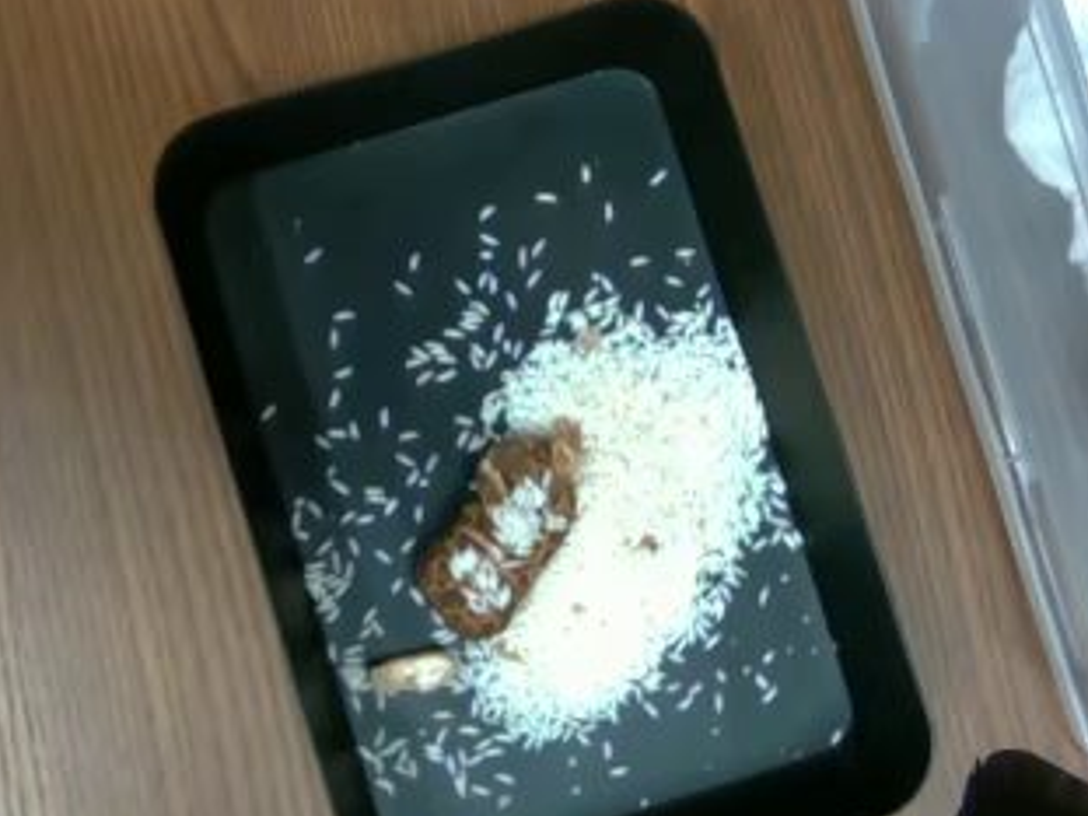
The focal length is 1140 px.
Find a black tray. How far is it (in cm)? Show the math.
Location: (418, 183)
Endpoints: (260, 557), (819, 387)
Apparent size = √((819 − 260)² + (557 − 387)²) = 584 px
True size ≈ 20.0 cm
Distance = focal length × true size ÷ apparent size = 1140 × 20.0 ÷ 584 = 39.0 cm
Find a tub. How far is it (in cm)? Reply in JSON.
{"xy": [942, 183], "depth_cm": 40.0}
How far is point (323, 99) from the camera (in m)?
0.382
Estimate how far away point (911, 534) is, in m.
0.396
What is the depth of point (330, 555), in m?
0.391
